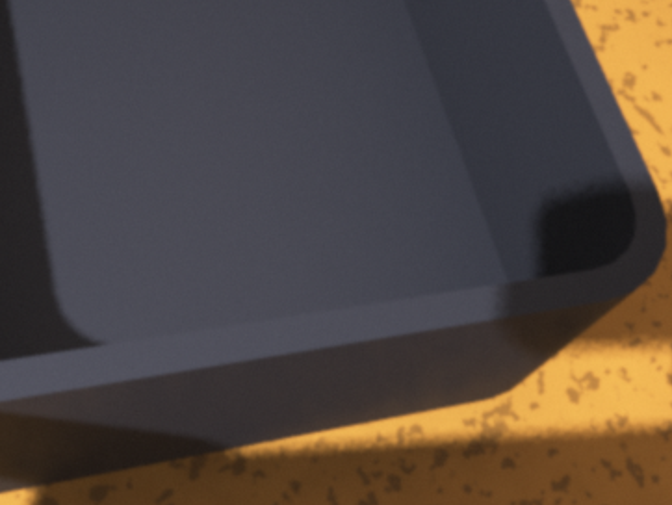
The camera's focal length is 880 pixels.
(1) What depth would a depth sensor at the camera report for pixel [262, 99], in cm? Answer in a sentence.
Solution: Seen from the camera, pixel [262, 99] lies at a depth of 22 centimeters.
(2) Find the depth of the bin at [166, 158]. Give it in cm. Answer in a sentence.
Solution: The bin at [166, 158] has a depth from the camera of 21 centimeters.
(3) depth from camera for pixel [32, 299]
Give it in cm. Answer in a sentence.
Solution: From the lens, pixel [32, 299] is about 18 centimeters away.
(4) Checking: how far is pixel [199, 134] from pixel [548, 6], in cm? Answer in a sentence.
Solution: Taking depth into account, pixel [199, 134] and pixel [548, 6] are 8 centimeters apart.
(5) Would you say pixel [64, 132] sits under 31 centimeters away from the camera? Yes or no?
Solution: yes
